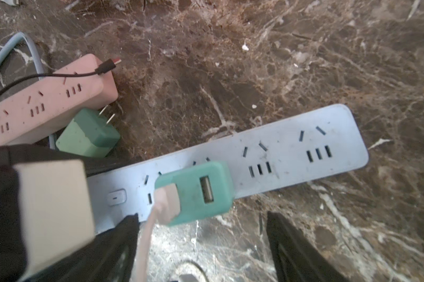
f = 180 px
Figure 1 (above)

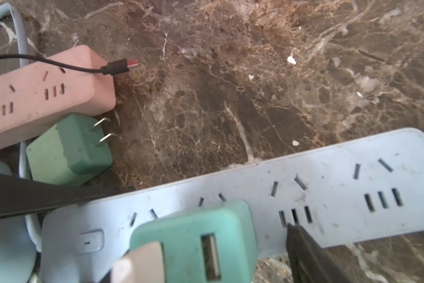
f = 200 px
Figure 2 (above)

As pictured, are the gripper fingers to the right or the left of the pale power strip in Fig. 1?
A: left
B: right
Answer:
B
